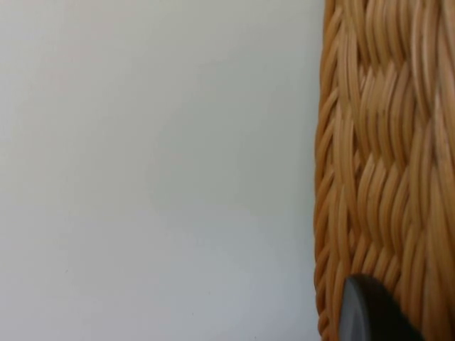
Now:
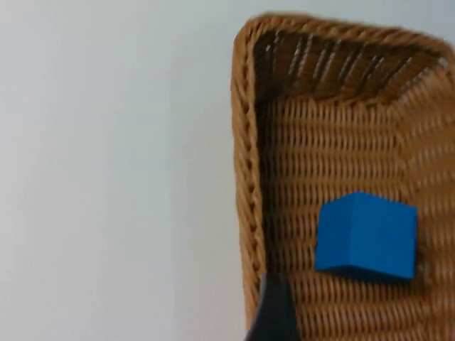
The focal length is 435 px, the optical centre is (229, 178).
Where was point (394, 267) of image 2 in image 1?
out of view
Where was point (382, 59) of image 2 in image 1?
out of view
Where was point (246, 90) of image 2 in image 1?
out of view
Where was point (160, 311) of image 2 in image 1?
[178, 30]
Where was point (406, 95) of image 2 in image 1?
out of view
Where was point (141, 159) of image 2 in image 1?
out of view
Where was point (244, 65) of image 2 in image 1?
out of view
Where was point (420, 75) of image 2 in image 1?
out of view
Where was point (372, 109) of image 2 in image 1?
out of view
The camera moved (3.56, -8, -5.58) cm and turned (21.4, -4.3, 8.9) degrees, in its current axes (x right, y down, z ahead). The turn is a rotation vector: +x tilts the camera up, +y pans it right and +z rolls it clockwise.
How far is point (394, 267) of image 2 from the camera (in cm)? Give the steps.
Same point in image 1: out of view, so can't triangulate
Depth by eye ≈ 30.4 cm
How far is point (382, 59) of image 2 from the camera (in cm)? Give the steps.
Same point in image 1: out of view, so can't triangulate
Depth by eye ≈ 36.1 cm
